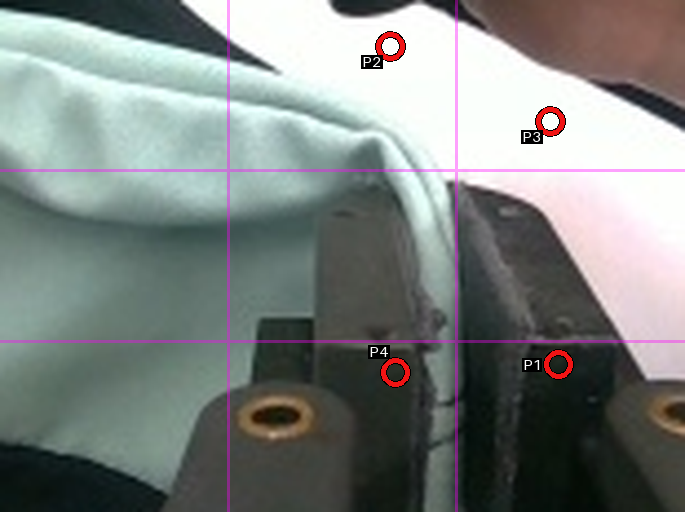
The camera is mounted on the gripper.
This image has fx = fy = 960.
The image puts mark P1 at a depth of 7.6 cm.
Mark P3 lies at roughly 34.0 cm from the camera.
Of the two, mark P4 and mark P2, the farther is mark P2.
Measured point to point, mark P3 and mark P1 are 27.5 cm apart.
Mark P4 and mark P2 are 27.4 cm apart.
